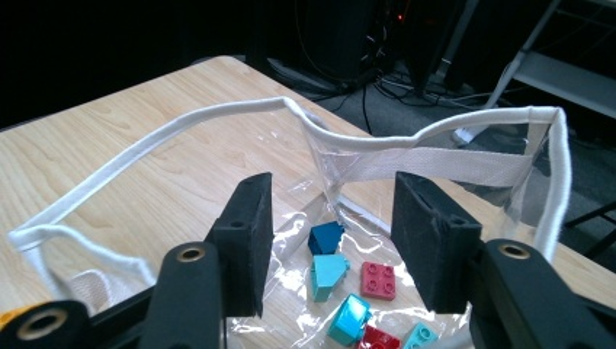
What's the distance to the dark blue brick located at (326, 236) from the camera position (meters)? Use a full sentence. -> In this image, the depth of the dark blue brick located at (326, 236) is roughly 0.308 meters.
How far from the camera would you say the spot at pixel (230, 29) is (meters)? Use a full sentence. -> Along the camera's viewing axis, the spot at pixel (230, 29) is 1.512 meters out.
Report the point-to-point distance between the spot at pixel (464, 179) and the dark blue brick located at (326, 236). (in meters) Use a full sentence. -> distance from the spot at pixel (464, 179) to the dark blue brick located at (326, 236) is roughly 0.134 meters
